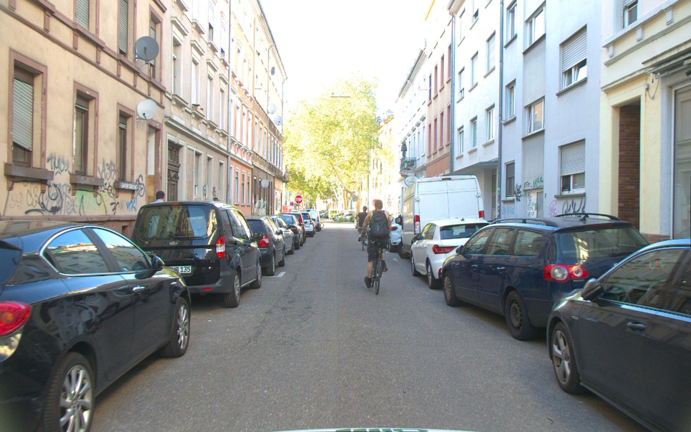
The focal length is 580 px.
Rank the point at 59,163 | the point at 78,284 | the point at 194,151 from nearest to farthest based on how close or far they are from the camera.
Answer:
the point at 78,284 < the point at 59,163 < the point at 194,151

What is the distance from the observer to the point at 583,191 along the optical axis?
48.2 ft

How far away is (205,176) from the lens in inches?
1001

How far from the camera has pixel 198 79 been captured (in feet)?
79.6

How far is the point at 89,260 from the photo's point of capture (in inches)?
174

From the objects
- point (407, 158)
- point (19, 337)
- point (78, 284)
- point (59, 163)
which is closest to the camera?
point (19, 337)

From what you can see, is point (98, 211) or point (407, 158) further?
point (407, 158)

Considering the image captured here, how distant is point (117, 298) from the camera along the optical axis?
4.51 meters

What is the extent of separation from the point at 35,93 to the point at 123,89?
14.5 ft

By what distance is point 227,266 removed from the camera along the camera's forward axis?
9.23 m

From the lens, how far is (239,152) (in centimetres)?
3425

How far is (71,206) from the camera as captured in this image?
41.8 feet

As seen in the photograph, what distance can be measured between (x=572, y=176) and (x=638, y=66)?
14.3 feet

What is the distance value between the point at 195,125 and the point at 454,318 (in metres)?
17.5

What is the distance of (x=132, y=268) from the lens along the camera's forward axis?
5.11m

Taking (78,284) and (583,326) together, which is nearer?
(78,284)

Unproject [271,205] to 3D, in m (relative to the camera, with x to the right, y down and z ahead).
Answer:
(-7.07, -0.64, 51.57)

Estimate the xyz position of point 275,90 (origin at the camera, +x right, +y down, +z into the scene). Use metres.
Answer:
(-6.87, -10.54, 52.88)

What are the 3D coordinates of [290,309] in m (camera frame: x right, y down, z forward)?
(-0.96, 1.47, 9.25)

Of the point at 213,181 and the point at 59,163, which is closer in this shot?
the point at 59,163

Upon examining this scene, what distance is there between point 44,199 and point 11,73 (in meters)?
2.43

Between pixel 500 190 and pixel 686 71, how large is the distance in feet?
37.3

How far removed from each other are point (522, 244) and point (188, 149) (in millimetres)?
17241
